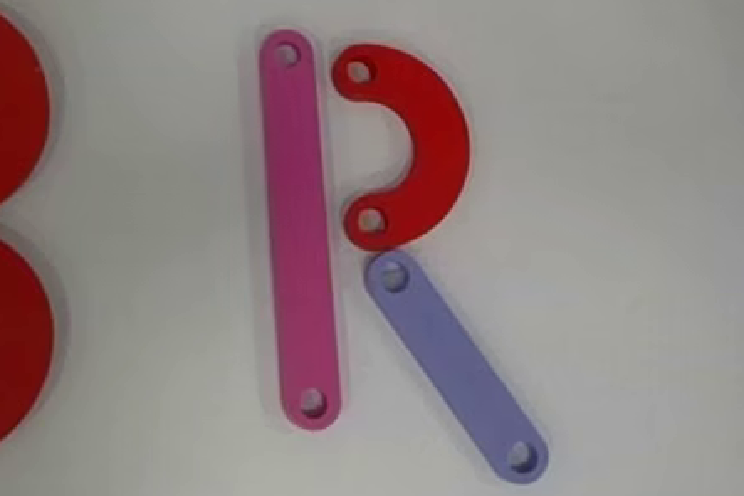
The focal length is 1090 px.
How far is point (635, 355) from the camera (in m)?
0.366
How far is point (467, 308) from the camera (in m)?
0.360
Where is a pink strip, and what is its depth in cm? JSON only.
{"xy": [309, 377], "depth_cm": 34.2}
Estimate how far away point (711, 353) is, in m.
0.371
